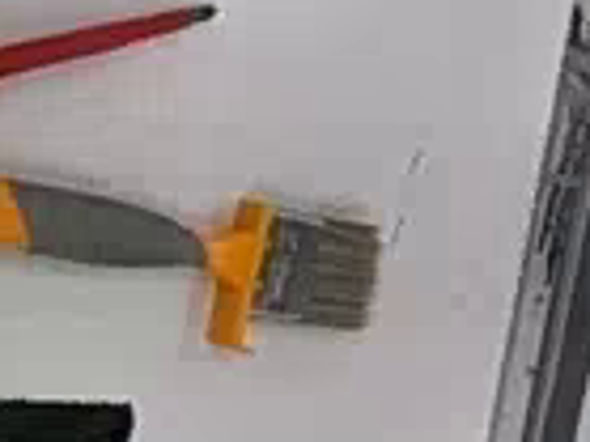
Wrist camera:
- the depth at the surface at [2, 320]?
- about 337mm
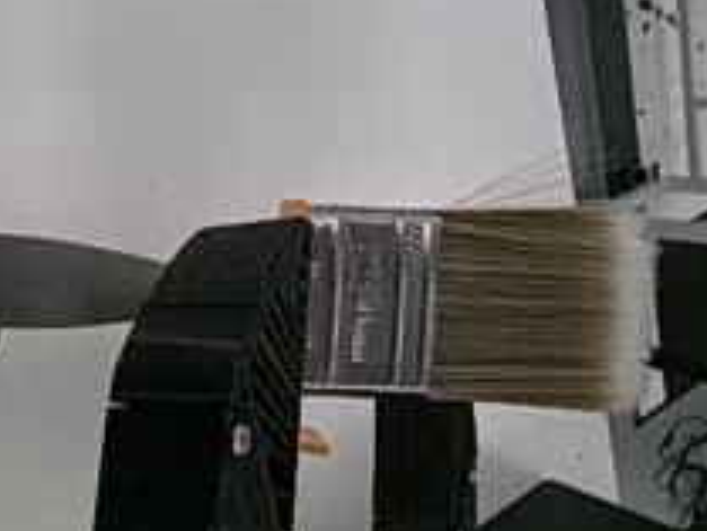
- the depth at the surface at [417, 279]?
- about 183mm
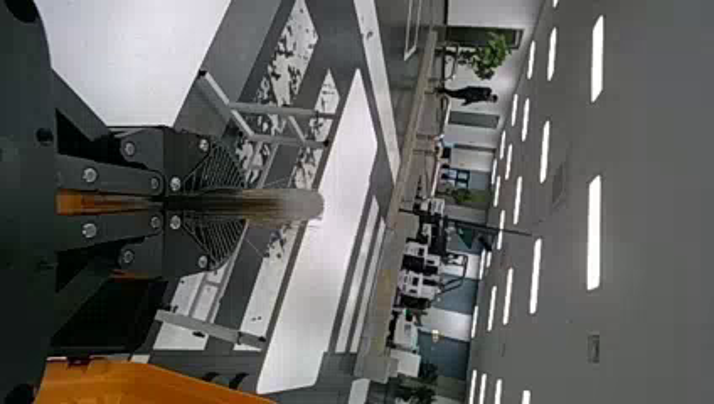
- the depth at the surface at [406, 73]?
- about 6264mm
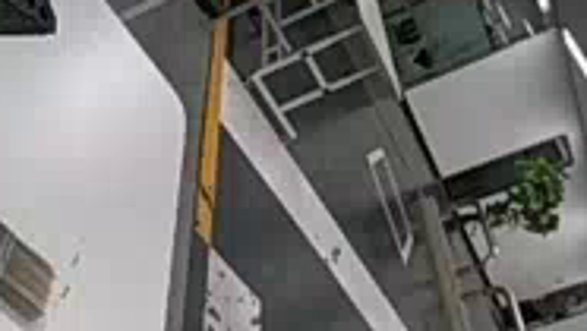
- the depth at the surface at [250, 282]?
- about 2855mm
